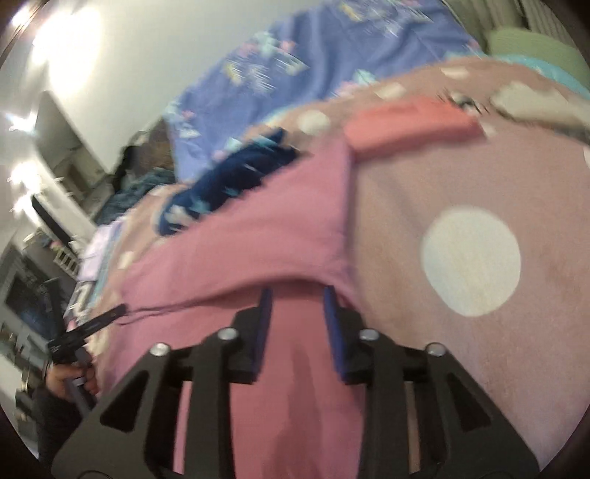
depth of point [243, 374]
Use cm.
approximately 6.5 cm
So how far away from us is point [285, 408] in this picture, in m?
approximately 0.103 m
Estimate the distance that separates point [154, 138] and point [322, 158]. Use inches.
approximately 48.0 in
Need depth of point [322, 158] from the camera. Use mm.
approximately 251 mm
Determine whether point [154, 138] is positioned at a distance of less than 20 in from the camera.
no
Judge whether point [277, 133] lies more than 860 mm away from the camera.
no
